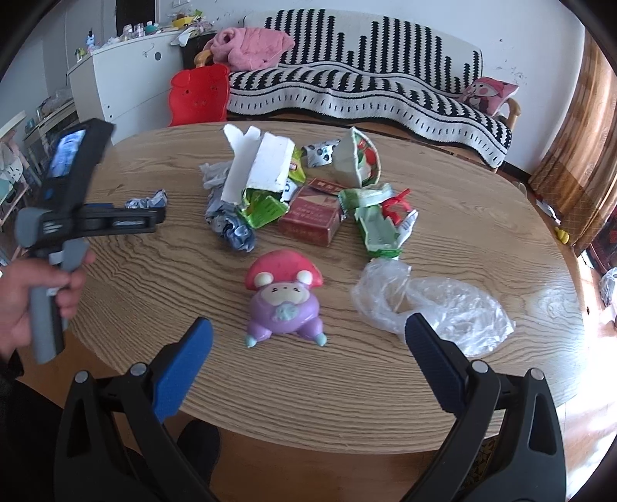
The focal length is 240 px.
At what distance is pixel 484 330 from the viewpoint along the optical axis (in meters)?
0.17

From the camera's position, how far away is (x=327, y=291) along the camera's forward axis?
218mm

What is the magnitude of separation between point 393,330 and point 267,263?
4.54 inches

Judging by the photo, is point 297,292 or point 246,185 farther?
point 246,185

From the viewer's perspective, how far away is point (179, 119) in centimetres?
90.2

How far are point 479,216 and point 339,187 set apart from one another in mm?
238

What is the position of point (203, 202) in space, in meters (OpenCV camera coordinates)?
(-0.143, -0.068, 0.294)

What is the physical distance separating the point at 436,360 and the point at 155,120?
1.79m

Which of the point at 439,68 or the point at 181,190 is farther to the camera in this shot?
the point at 439,68

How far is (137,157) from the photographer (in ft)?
1.32

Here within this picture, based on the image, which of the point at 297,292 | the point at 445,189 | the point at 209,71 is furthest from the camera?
the point at 209,71

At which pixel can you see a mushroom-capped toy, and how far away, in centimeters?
[284, 297], 17.0 centimeters

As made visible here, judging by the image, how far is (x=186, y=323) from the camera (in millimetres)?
189

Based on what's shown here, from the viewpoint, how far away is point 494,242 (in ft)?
0.89

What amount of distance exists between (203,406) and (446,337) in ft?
0.67

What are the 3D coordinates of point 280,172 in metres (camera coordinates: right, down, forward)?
(-0.027, -0.077, 0.217)

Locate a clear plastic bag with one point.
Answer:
(436, 305)

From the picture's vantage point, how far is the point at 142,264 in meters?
0.23

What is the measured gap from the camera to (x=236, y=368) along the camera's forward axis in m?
0.17
